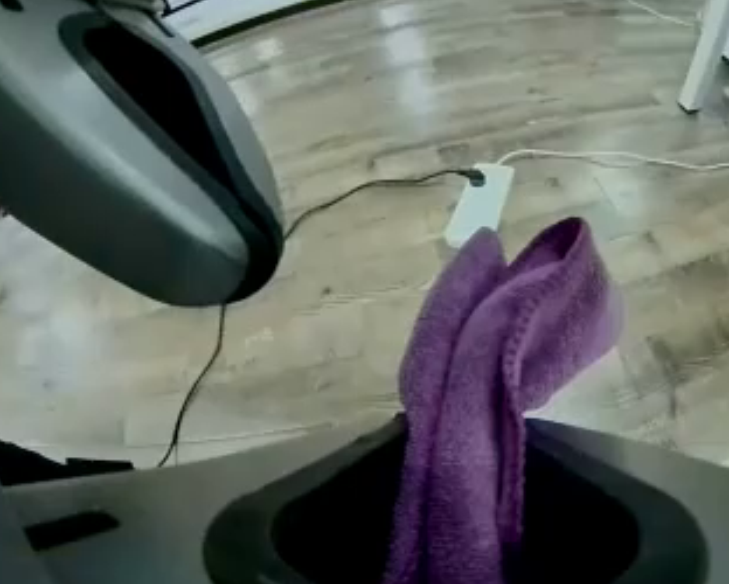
Q1. At what distance from the camera does point <611, 115> appear? Measure in centimetres. Leave out the unit.
A1. 70.4

Q2. Please tell me whether point <204, 19> or the cloth located at <510, 325> is farther from the camera.
A2. point <204, 19>

Q3. Work out how far point <377, 174> is from the camera's viewpoint. Measure in centimetres. Leave out the unit.
A3. 81.8

Q4. Of point <718, 129> and point <578, 466>, which one is farther from the camera?
A4. point <718, 129>

